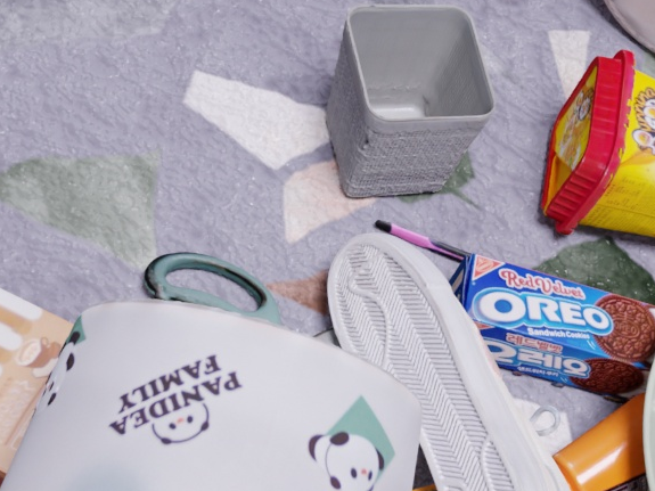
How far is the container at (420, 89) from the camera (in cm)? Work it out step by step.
Edges: (409, 5), (409, 195)
Actual span ≈ 13.3 cm
Span in the image = 195 - 5 = 190 px
Focal length ≈ 1050 px
Depth = focal length * actual span / span in the image = 1050 * 13.3 / 190 = 73.5 cm
